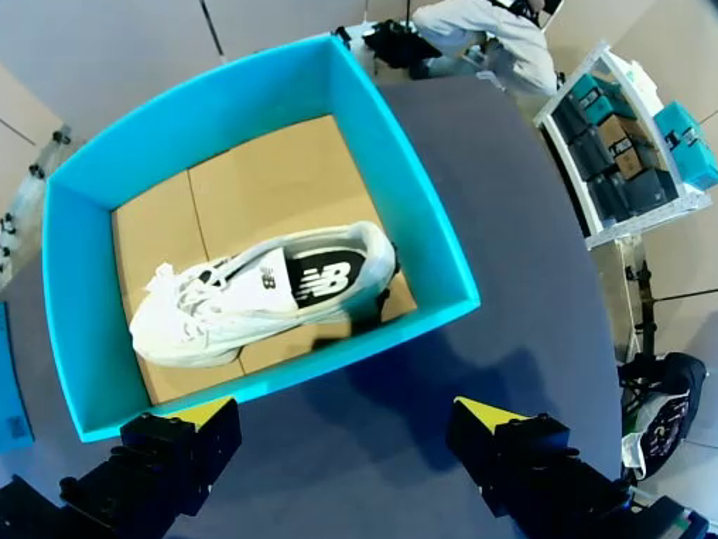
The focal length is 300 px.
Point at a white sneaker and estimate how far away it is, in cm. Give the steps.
Location: (195, 317)
Edge pixels: (252, 248), (272, 334)
Span in pixels = √((272 − 252)² + (334 − 248)²) = 88 px
Physical span ≈ 7.3 cm
Depth = focal length × physical span / span in pixels = 300 × 7.3 / 88 = 24.9 cm
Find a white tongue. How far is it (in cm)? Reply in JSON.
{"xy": [262, 286], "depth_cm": 23.0}
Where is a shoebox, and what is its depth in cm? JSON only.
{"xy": [195, 147], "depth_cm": 30.9}
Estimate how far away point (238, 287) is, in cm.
23.4
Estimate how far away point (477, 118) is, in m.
0.376
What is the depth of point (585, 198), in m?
1.089
